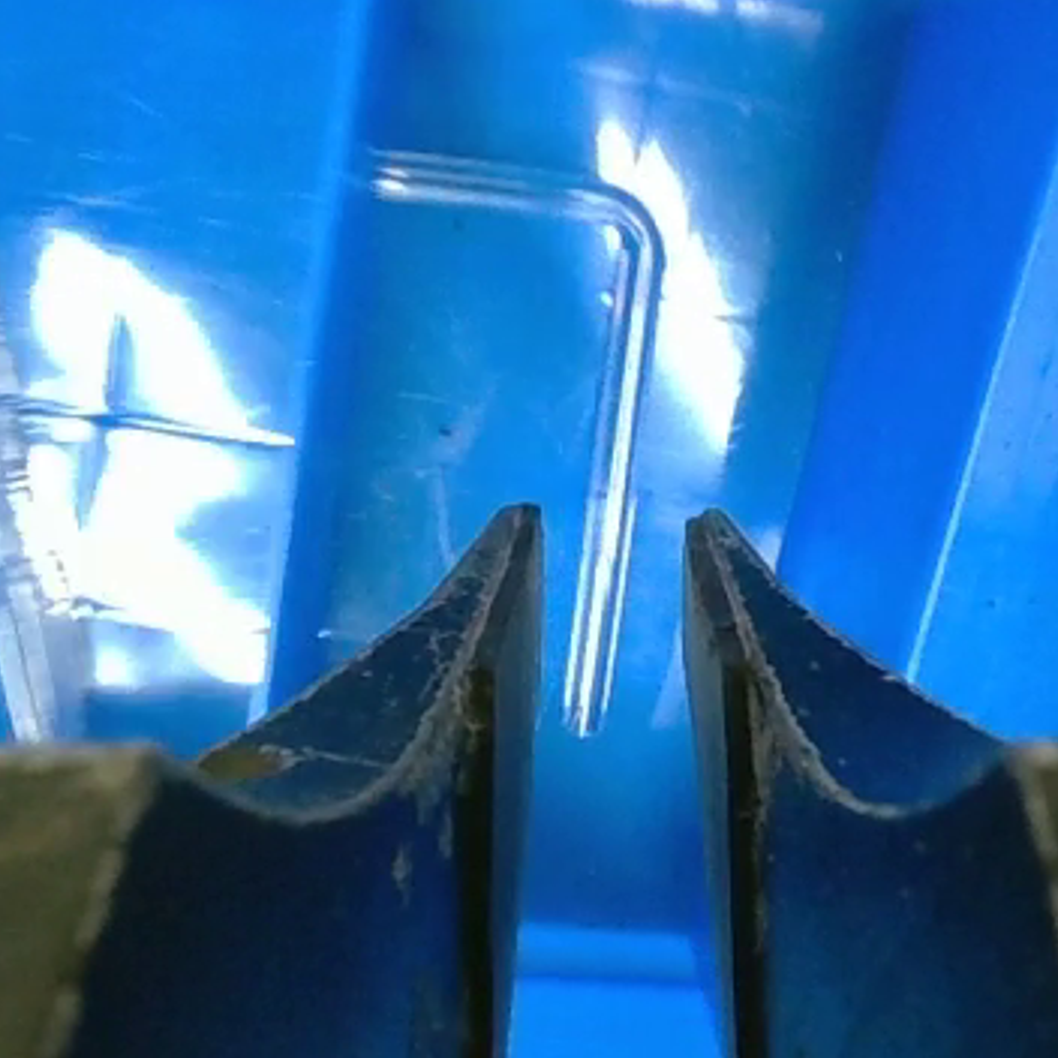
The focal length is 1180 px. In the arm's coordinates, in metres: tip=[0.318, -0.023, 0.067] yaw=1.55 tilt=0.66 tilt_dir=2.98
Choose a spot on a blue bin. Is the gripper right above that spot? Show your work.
Blue bin: at (275, 124)
Going straight down, the gripper lands at: (575, 429)
Offset right in the image ≈ -0.046 m
Offset up in the image ≈ 0.051 m
Image right, in the arm's axes = (cos(yaw), sin(yaw)) = (cos(1.55), sin(1.55)) = (0.021, 1.000)
Image up, in the arm's axes = (-sin(yaw), cos(yaw)) = (-1.000, 0.021)
Move = offset right × image right + offset up × image up = -0.046 × (0.021, 1.000) + 0.051 × (-1.000, 0.021) = (-0.052, -0.045) m
Goal = tip + move = (0.318, -0.023) + (-0.052, -0.045) = (0.266, -0.068) m
Distance to move = √((-0.052)² + (-0.045)²) = 0.069 m
Lined up (within 0.02 m)? 0.069 ≥ 0.02, so no
